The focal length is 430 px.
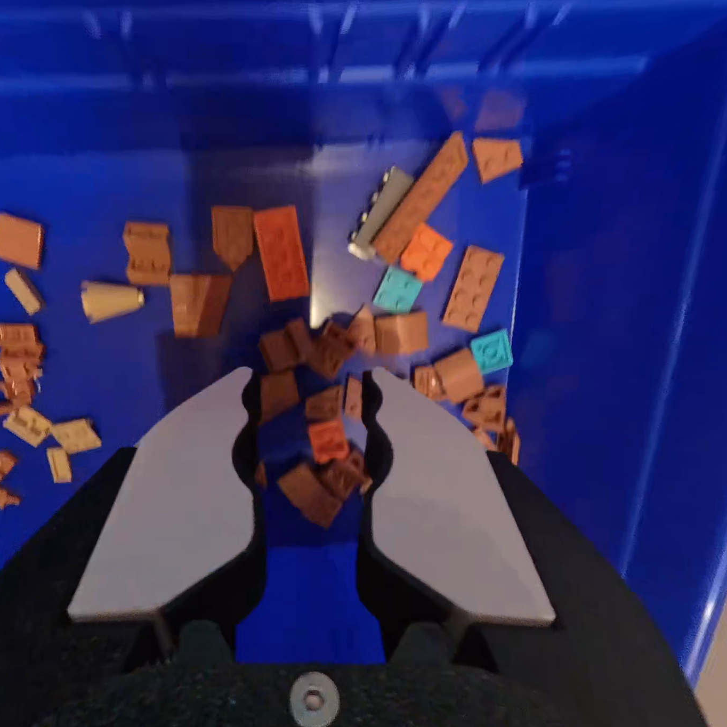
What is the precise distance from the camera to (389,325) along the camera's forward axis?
0.601 ft

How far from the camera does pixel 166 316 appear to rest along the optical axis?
6.87 inches

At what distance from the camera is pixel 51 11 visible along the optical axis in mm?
87

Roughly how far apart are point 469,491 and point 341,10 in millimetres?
103

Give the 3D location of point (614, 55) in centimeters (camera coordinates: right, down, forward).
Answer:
(6.4, -7.9, 13.0)

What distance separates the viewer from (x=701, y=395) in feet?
0.399

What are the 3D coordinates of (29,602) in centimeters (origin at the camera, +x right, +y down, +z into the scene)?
(-4.9, 3.5, 5.4)

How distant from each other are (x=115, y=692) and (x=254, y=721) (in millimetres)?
17

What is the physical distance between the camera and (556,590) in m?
0.067

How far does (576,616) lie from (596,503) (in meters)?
0.104

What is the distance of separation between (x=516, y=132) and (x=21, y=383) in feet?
0.726

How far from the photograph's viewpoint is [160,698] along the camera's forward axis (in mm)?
43

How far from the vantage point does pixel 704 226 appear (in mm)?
121

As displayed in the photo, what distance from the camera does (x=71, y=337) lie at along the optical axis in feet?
0.555

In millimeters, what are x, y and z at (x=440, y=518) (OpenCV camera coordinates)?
(13, 29, 77)

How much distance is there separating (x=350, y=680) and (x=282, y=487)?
150mm

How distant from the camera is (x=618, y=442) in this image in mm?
147
